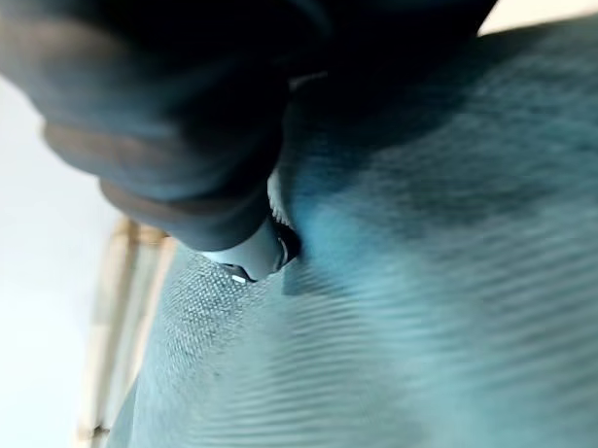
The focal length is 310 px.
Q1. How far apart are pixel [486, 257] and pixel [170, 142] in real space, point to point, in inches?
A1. Pixel [170, 142] lies at a distance from pixel [486, 257] of about 2.6 inches.

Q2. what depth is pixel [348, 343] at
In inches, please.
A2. Pixel [348, 343] lies at roughly 3.1 inches from the camera.

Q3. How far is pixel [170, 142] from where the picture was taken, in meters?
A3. The camera sees pixel [170, 142] at a depth of 0.055 meters.

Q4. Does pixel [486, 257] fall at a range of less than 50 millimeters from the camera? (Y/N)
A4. N

